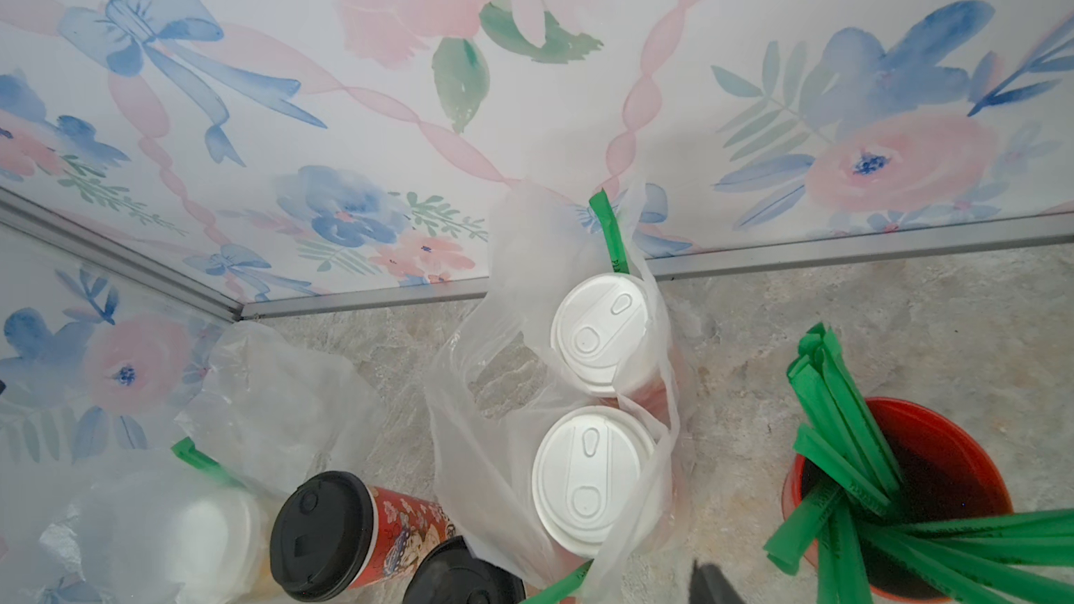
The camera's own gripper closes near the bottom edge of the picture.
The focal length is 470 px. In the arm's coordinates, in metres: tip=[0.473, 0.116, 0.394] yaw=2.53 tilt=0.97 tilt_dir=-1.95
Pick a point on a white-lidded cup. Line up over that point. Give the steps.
White-lidded cup: pixel (593, 454)
Spot straight below the gripper: (717, 582)
Offset right in the image ≈ -0.058 m
Offset up in the image ≈ 0.069 m
Image right, in the arm's axes = (cos(yaw), sin(yaw)) = (cos(2.53), sin(2.53)) = (-0.819, 0.574)
Image up, in the arm's axes = (-sin(yaw), cos(yaw)) = (-0.574, -0.819)
Move = offset right × image right + offset up × image up = -0.058 × (-0.819, 0.574) + 0.069 × (-0.574, -0.819) = (0.008, -0.090) m
Target = tip + move = (0.473, 0.116) + (0.008, -0.090) = (0.481, 0.026) m
Distance to move = √(0.008² + (-0.090)²) = 0.090 m
Lined up to begin with (within 0.02 m)? 0.090 ≥ 0.02, so no
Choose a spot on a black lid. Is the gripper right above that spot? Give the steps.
Black lid: pixel (324, 521)
Spot straight below the gripper: (717, 582)
Offset right in the image ≈ -0.272 m
Offset up in the image ≈ 0.036 m
Image right, in the arm's axes = (cos(yaw), sin(yaw)) = (cos(2.53), sin(2.53)) = (-0.819, 0.574)
Image up, in the arm's axes = (-sin(yaw), cos(yaw)) = (-0.574, -0.819)
Move = offset right × image right + offset up × image up = -0.272 × (-0.819, 0.574) + 0.036 × (-0.574, -0.819) = (0.202, -0.186) m
Target = tip + move = (0.473, 0.116) + (0.202, -0.186) = (0.675, -0.070) m
Distance to move = √(0.202² + (-0.186)²) = 0.275 m
Lined up (within 0.02 m)? 0.275 ≥ 0.02, so no
